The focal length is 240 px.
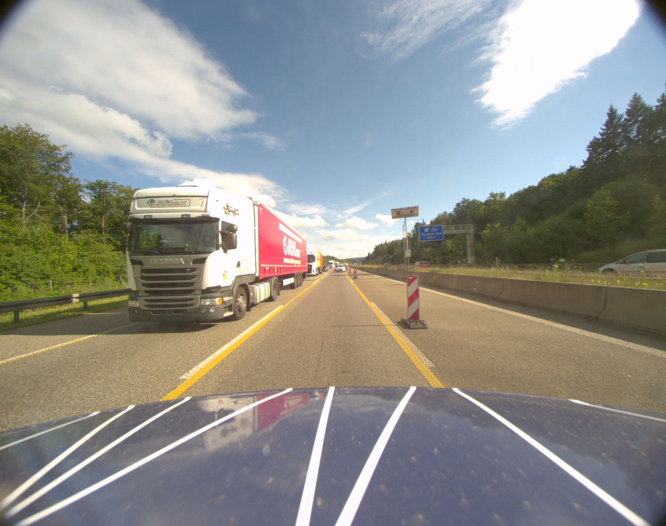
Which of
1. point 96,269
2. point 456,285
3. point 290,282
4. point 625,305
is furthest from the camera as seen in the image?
point 96,269

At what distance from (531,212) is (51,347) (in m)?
90.8

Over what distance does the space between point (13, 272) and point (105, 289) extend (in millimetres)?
3986

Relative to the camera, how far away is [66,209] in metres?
57.2

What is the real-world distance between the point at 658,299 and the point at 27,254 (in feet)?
90.8

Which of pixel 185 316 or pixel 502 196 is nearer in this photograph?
pixel 185 316

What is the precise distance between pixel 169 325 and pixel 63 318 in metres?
6.43

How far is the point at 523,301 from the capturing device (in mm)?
8036

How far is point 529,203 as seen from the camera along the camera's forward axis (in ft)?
234

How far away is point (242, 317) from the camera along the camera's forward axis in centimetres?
716

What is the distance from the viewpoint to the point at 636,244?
24.4 m

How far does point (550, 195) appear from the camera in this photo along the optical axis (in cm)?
6748

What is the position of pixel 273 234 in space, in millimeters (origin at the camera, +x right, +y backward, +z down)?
(-2605, -10525, -1255)

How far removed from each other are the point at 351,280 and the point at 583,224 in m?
32.2

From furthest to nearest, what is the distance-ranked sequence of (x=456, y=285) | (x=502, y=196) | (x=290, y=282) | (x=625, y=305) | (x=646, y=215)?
(x=502, y=196) → (x=646, y=215) → (x=290, y=282) → (x=456, y=285) → (x=625, y=305)

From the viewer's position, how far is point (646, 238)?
26743 millimetres

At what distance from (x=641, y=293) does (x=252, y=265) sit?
32.6 ft

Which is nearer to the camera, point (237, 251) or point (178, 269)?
point (178, 269)

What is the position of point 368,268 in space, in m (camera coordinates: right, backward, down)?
(7.76, -52.75, 1.35)

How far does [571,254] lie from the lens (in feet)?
98.0

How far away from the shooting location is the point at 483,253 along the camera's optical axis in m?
51.7

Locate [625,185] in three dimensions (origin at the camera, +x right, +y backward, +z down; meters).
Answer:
(39.21, -32.52, -10.34)
